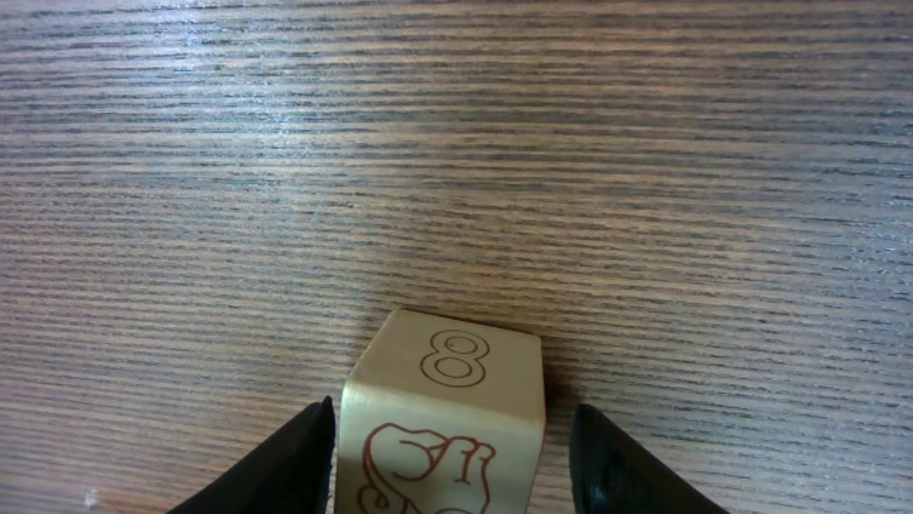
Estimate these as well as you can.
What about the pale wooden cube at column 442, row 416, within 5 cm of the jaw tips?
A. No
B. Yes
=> B. Yes
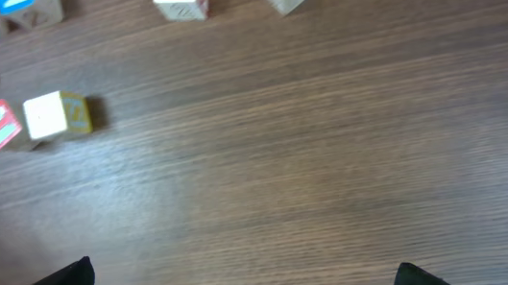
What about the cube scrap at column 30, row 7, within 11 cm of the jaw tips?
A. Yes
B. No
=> B. No
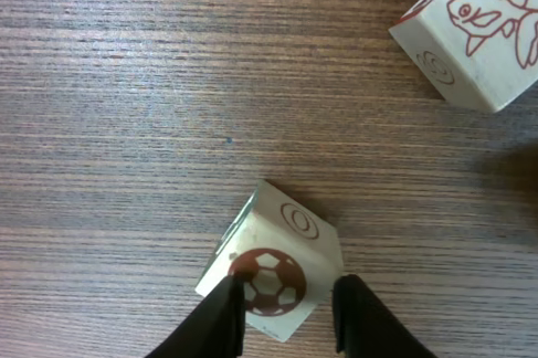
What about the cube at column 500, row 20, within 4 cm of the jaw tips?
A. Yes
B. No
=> B. No
